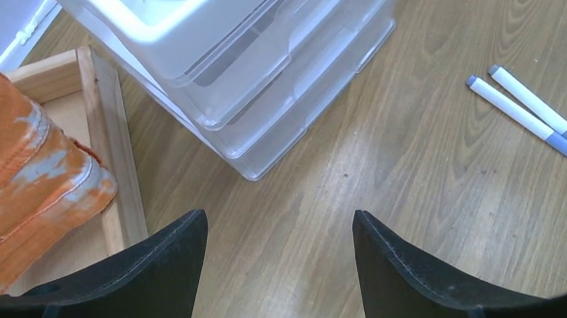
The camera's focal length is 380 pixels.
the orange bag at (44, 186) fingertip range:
22.4 centimetres.
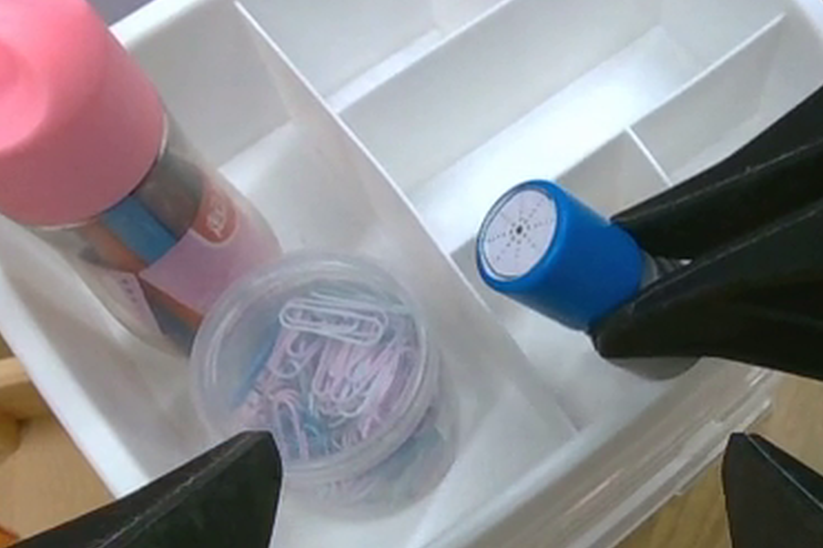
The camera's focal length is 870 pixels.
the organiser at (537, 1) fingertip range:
16.5 centimetres.
